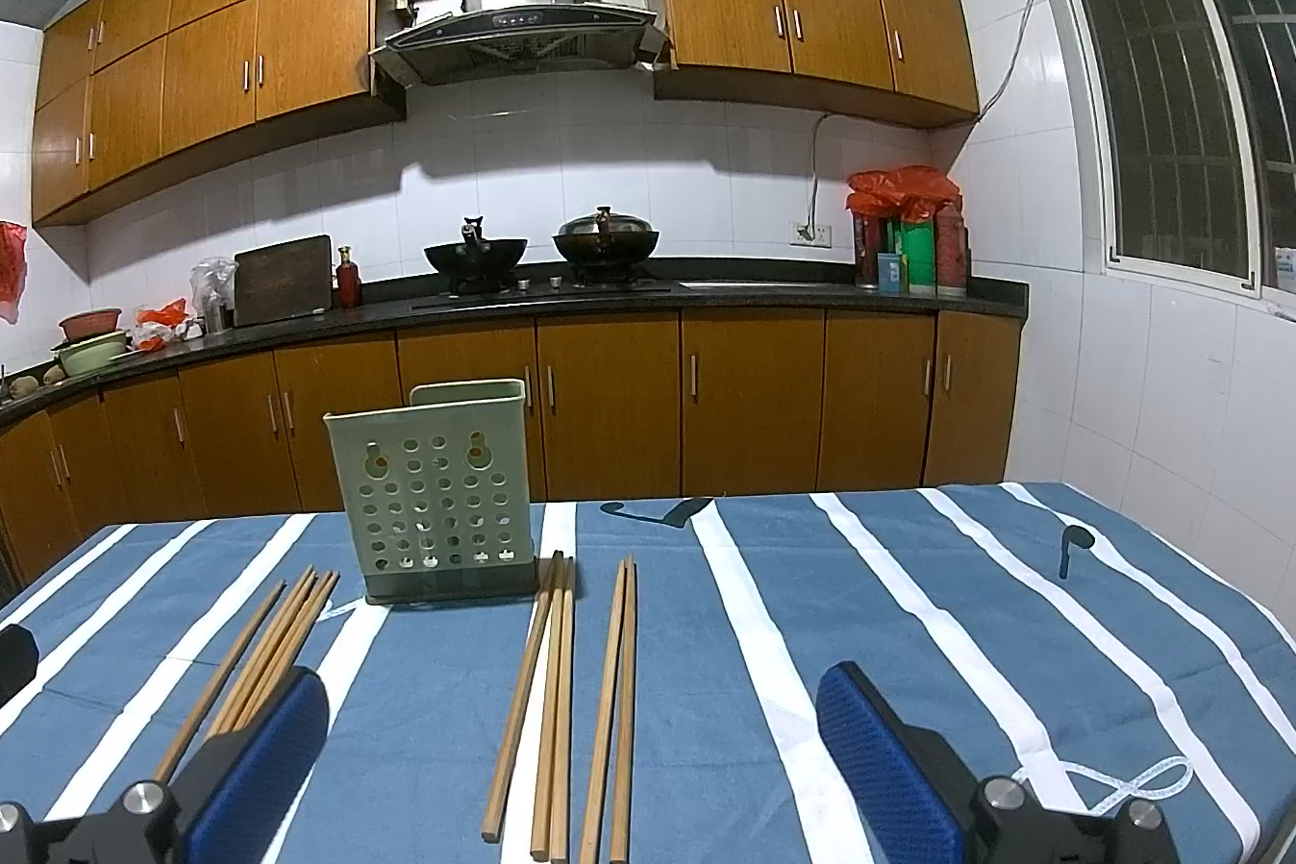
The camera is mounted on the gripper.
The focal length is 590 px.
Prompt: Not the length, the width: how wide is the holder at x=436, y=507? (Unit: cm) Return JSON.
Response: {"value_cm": 12.7}

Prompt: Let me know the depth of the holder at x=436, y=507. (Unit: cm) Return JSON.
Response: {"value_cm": 38.5}

